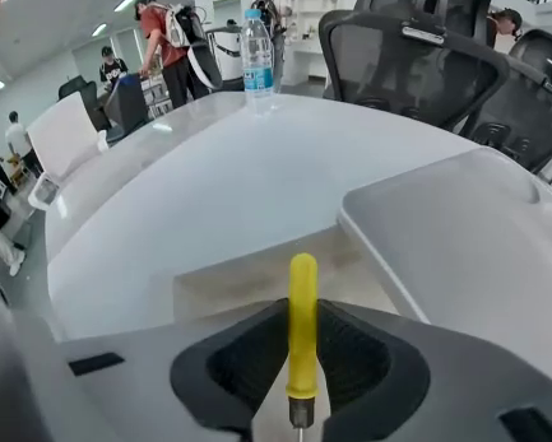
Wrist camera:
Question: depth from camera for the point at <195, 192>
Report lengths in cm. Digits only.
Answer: 26.0

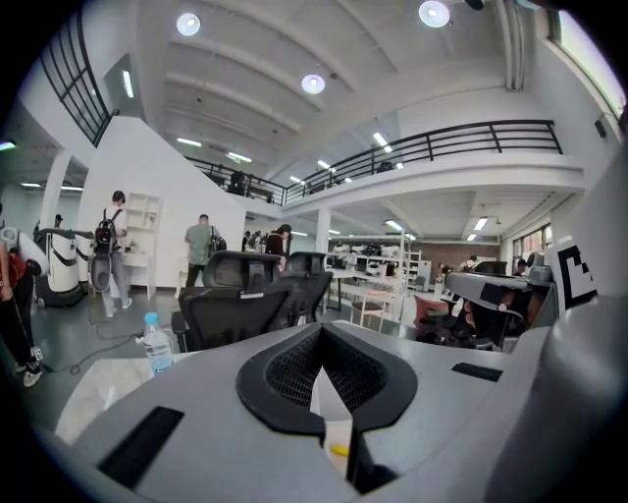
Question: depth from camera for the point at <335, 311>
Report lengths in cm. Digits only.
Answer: 270.0

